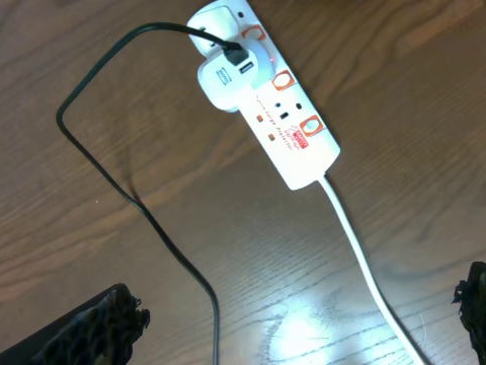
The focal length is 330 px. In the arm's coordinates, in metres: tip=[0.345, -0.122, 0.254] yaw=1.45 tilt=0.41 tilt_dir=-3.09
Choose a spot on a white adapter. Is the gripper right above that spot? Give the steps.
White adapter: pixel (257, 89)
Where the gripper would land: (307, 207)
Offset right in the image: about -0.049 m
Offset up in the image: about 0.121 m
Image right, in the arm's axes = (cos(yaw), sin(yaw)) = (cos(1.45), sin(1.45)) = (0.121, 0.993)
Image up, in the arm's axes = (-sin(yaw), cos(yaw)) = (-0.993, 0.121)
Move = offset right * image right + offset up * image up = -0.049 * (0.121, 0.993) + 0.121 * (-0.993, 0.121) = (-0.126, -0.034) m
Target = tip + move = (0.345, -0.122) + (-0.126, -0.034) = (0.219, -0.156) m
Length of the move = sqrt((-0.126)^2 + (-0.034)^2) = 0.131 m
Lined up (within 0.02 m)? 0.131 >= 0.02, so no
